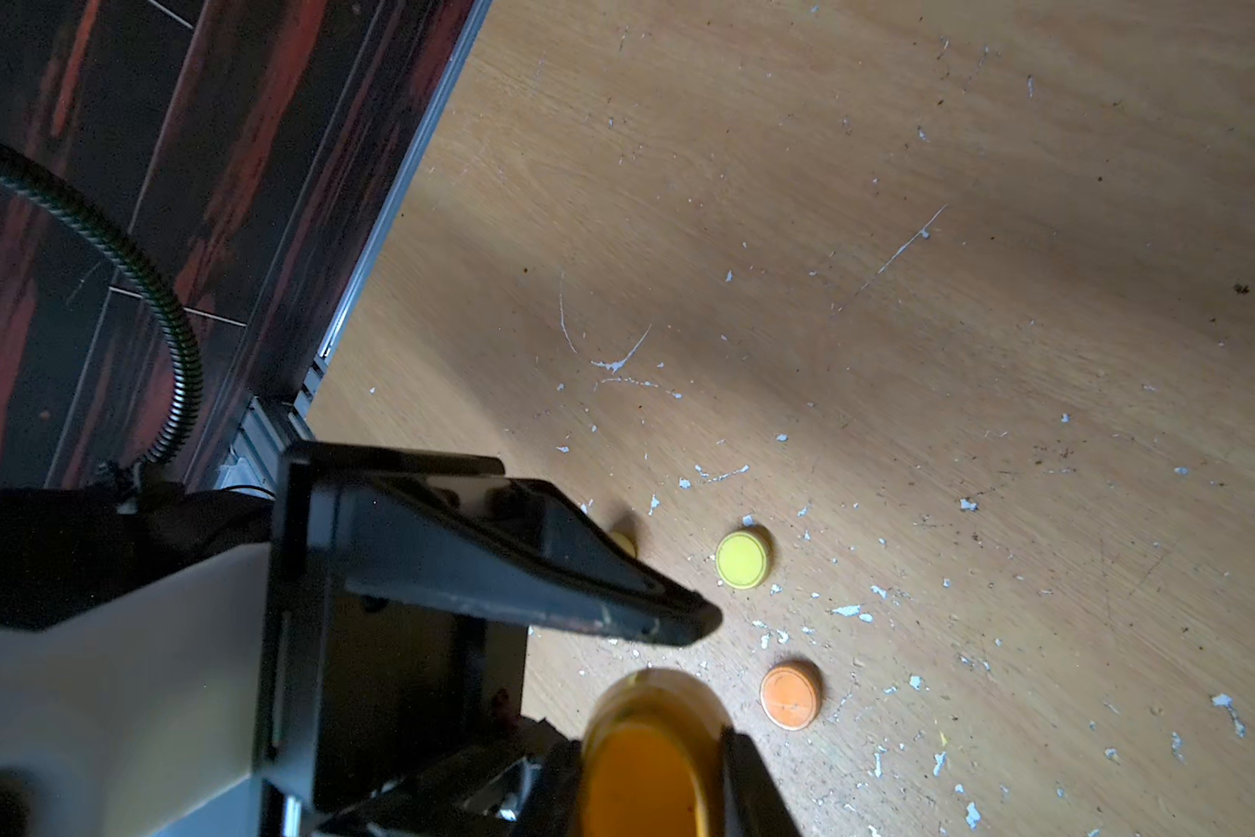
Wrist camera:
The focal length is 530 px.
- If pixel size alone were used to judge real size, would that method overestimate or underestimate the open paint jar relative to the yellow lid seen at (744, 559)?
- Overestimate.
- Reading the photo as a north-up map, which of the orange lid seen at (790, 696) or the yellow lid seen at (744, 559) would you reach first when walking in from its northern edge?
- The yellow lid.
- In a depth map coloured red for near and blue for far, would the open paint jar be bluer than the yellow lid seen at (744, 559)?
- No.
